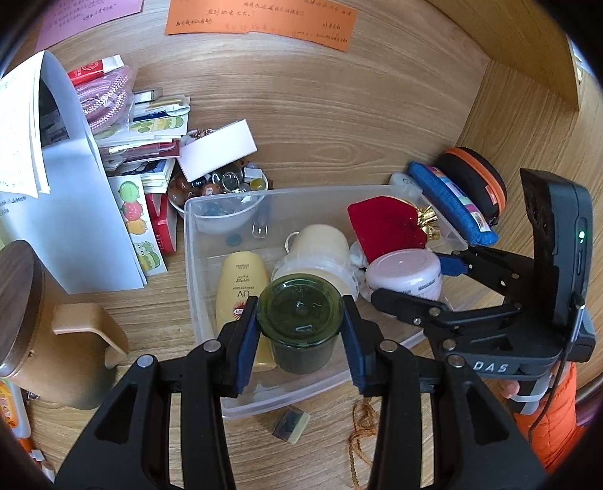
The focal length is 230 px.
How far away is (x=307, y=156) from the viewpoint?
310mm

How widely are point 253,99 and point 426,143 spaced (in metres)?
0.327

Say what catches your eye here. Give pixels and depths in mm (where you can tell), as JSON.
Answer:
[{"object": "clear bin", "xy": [196, 241]}, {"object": "green bottle", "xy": [300, 320], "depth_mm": 102}, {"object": "yellow tube", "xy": [241, 279], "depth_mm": 184}]

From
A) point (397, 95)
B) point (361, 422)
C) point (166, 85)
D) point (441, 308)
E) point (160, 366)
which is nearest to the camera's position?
point (160, 366)

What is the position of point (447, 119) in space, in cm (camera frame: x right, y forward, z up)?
(28.0, 33.1, 23.9)

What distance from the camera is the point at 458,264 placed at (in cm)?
16.5

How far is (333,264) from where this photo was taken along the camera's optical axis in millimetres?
160

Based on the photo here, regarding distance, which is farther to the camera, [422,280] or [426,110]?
[426,110]

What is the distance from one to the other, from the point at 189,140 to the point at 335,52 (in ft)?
0.656

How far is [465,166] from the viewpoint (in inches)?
12.59

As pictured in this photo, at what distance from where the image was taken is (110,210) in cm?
12.7

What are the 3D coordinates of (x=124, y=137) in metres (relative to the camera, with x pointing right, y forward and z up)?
(-0.122, 0.112, 0.074)

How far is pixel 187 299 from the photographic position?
7.53 inches

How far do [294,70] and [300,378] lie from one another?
312 mm

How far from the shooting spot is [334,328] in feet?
0.325

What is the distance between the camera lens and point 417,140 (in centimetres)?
35.3

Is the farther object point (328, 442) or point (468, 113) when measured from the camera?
point (468, 113)

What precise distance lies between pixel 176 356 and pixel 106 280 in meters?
0.104
